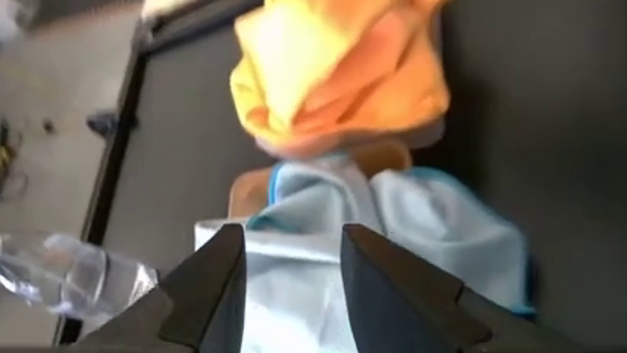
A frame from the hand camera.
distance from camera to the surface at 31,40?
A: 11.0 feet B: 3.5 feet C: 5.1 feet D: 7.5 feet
A: 11.0 feet
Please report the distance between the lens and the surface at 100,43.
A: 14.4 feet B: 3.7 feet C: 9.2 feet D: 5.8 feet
C: 9.2 feet
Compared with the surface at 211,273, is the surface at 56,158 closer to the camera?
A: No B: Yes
A: No
